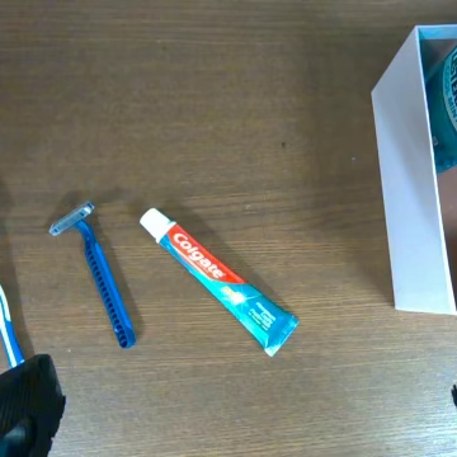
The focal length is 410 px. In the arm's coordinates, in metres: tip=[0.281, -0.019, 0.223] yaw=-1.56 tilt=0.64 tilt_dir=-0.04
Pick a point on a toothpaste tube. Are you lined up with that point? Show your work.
Toothpaste tube: pixel (265, 319)
Spot straight below the gripper: (248, 328)
Gap right in the picture ≈ 0.013 m
Gap up in the picture ≈ 0.007 m
Picture right, in the arm's axes = (cos(yaw), sin(yaw)) = (cos(-1.56), sin(-1.56)) = (0.011, -1.000)
Picture up, in the arm's axes = (-sin(yaw), cos(yaw)) = (1.000, 0.011)
Move = gap right · picture right + gap up · picture up = 0.013 · (0.011, -1.000) + 0.007 · (1.000, 0.011) = (0.007, -0.013) m
Goal = tip + move = (0.281, -0.019) + (0.007, -0.013) = (0.288, -0.032) m
Distance to move = √(0.007² + (-0.013)²) = 0.015 m
Lined up (within 0.02 m)? 0.015 < 0.02, so yes
